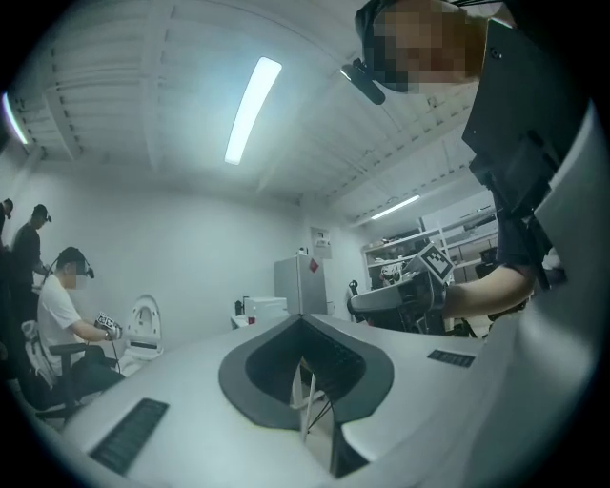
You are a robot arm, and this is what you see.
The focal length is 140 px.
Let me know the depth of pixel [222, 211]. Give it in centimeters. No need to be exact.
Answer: 203 centimeters
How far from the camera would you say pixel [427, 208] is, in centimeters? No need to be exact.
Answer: 291 centimeters
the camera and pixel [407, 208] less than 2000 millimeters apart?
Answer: no
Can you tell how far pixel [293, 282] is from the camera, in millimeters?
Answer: 1822 millimeters
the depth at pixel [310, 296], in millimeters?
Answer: 1785 millimeters
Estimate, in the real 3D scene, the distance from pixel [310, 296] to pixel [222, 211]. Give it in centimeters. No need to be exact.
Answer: 179 centimeters
